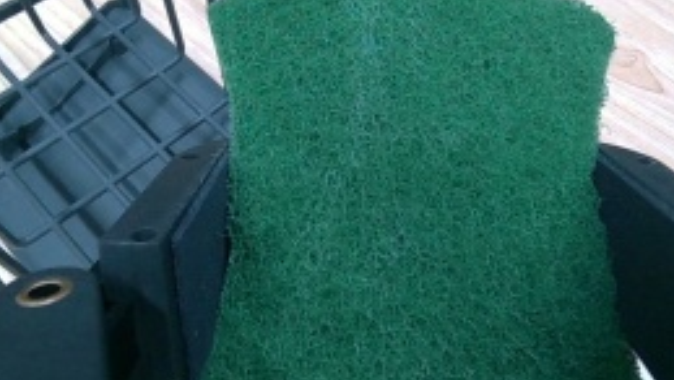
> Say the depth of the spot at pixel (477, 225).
Close to 81 millimeters.
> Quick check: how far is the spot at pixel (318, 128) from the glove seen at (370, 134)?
I can't find the glove in this picture.
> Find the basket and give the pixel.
(9, 110)
